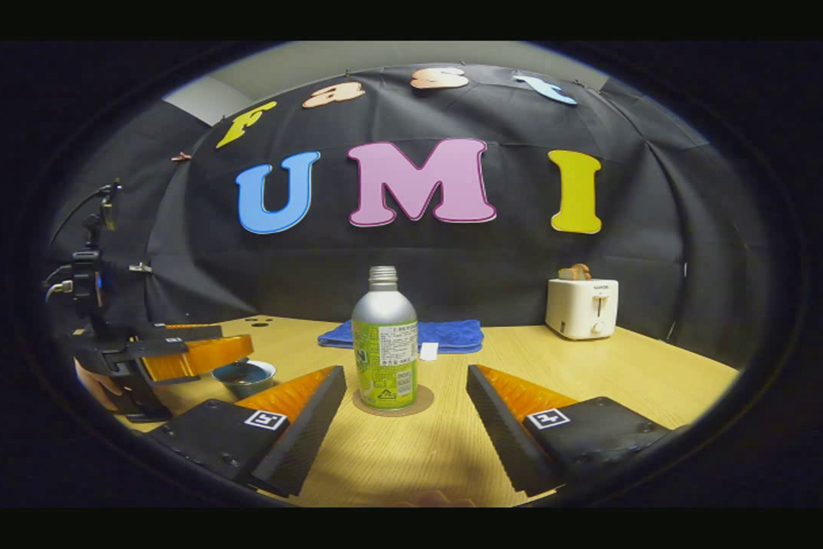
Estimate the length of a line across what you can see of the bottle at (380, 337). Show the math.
Real size ~ 6.6 cm
Edge pixels: (353, 337), (417, 337)
Size in the image = 417 - 353 = 64 px
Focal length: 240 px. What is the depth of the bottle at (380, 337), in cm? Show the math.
Depth = focal length * real size / size in the image = 240 * 6.6 / 64 = 24.8 cm
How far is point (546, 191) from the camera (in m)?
0.499
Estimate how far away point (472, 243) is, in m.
0.573
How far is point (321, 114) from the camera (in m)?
0.548
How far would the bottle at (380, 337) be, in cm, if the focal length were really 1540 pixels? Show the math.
Depth = focal length * real size / size in the image = 1540 * 6.6 / 64 = 158.8 cm
